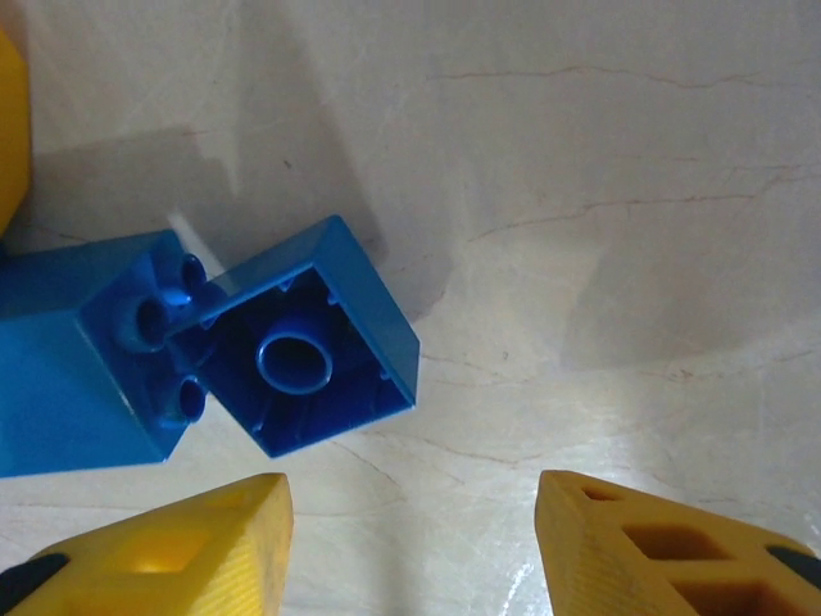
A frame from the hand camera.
The blue lego at pixel (x=118, y=334) is located 58 mm from the end effector's fingertips.
